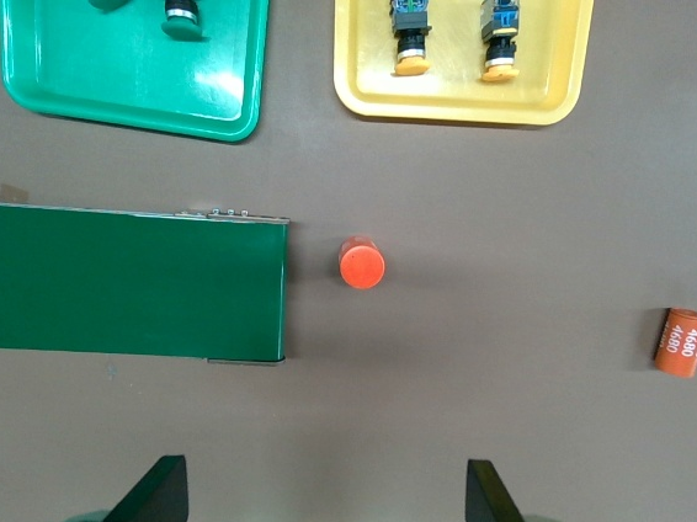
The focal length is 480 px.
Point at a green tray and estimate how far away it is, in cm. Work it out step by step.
Pixel: (76, 60)
Endpoints: (3, 70), (261, 70)
Size in the image = 261 - 3 = 258 px
Real size ≈ 25.4 cm
Distance from the camera = focal length · real size / size in the image = 480 · 25.4 / 258 = 47.3 cm
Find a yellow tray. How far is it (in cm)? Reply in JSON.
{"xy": [451, 92], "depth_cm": 52.6}
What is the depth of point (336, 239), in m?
0.56
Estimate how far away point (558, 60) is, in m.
0.52
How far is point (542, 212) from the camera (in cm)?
56.7
